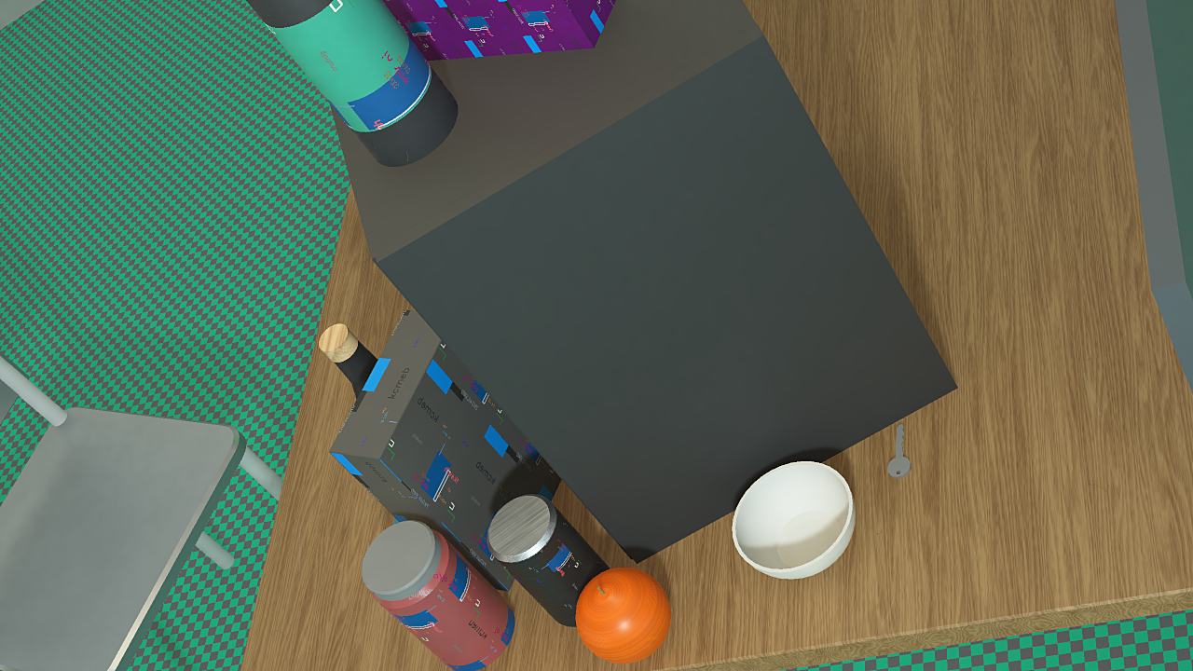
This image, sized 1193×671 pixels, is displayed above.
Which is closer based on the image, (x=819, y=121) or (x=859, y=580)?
(x=859, y=580)

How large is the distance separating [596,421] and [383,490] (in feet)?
0.689

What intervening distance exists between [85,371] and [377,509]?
2140mm

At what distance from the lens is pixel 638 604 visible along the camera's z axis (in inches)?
59.49

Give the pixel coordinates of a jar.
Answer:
(438, 595)

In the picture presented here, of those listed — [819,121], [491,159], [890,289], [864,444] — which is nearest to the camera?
[491,159]

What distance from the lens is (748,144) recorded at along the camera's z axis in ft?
4.391

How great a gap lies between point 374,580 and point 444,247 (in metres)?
0.356

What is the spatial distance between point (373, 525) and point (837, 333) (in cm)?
54.5

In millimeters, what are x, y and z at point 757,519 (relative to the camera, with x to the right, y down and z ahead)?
(136, 156, 1561)

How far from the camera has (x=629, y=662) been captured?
153.0 centimetres

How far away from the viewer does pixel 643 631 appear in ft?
4.954

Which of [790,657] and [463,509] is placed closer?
[790,657]

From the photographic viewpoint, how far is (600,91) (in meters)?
1.322

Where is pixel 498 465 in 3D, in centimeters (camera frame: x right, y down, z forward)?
(-8.7, 11.6, 164.1)

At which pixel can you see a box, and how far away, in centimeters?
(439,445), 157.3 centimeters

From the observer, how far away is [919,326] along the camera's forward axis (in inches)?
59.54

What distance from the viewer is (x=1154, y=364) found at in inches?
59.04

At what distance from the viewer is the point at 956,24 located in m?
1.843
